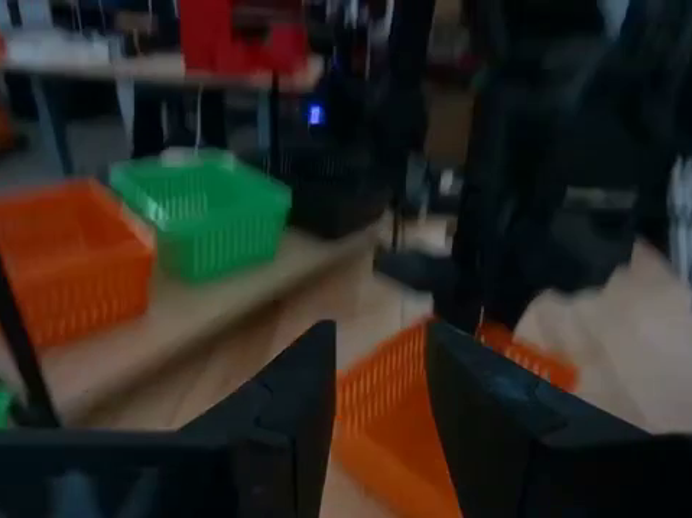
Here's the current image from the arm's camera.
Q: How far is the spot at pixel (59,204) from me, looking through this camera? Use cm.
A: 39.0 cm
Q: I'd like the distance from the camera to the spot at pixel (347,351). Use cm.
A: 40.3 cm
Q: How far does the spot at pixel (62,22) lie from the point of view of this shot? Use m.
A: 4.107 m
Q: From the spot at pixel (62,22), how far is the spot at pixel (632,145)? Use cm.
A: 511.6 cm
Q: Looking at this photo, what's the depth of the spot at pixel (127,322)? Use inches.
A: 13.6 in
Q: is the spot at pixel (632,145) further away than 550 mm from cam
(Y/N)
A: N
